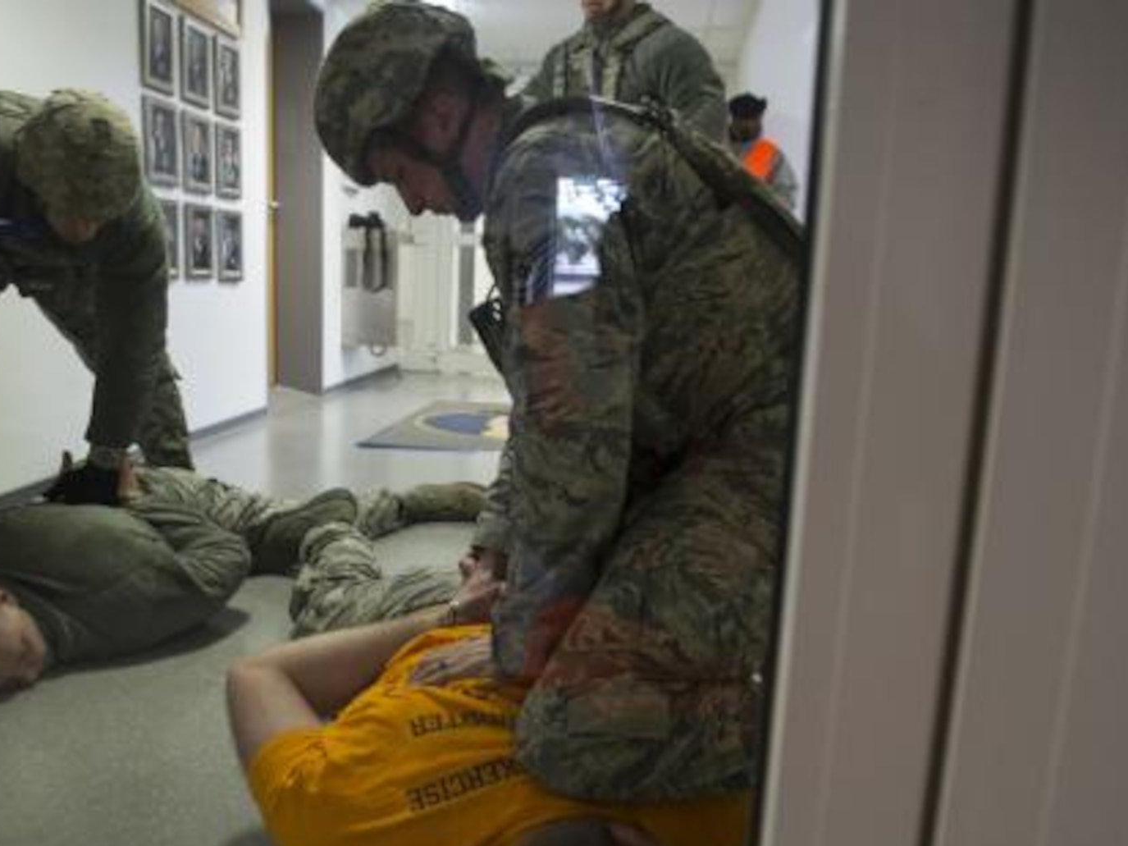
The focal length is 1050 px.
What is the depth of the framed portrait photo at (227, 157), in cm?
413.3
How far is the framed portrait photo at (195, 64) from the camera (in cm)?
378.1
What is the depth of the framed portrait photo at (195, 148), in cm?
387.3
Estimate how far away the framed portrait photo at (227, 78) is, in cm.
403.1
